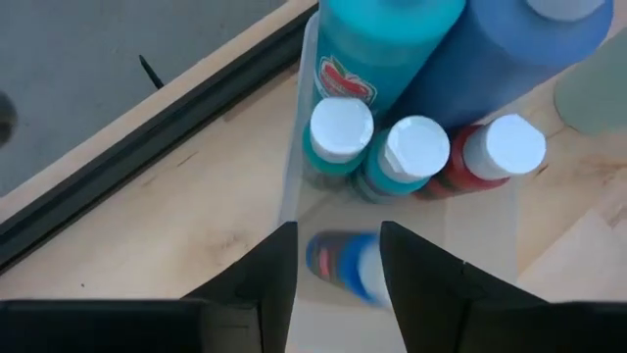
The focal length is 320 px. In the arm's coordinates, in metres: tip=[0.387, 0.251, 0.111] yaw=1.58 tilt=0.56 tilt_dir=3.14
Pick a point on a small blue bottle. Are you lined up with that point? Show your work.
Small blue bottle: pixel (342, 264)
Going straight down, the gripper lands at: (332, 241)
Offset right in the picture ≈ 0.004 m
Offset up in the picture ≈ -0.013 m
Picture right, in the arm's axes = (cos(yaw), sin(yaw)) = (cos(1.58), sin(1.58)) = (-0.009, 1.000)
Picture up, in the arm's axes = (-sin(yaw), cos(yaw)) = (-1.000, -0.009)
Move = offset right × picture right + offset up × picture up = 0.004 × (-0.009, 1.000) + (-0.013) × (-1.000, -0.009) = (0.013, 0.004) m
Target = tip + move = (0.387, 0.251) + (0.013, 0.004) = (0.400, 0.255) m
Length of the move = √(0.013² + 0.004²) = 0.014 m
Lined up (within 0.02 m)? 0.014 < 0.02, so yes
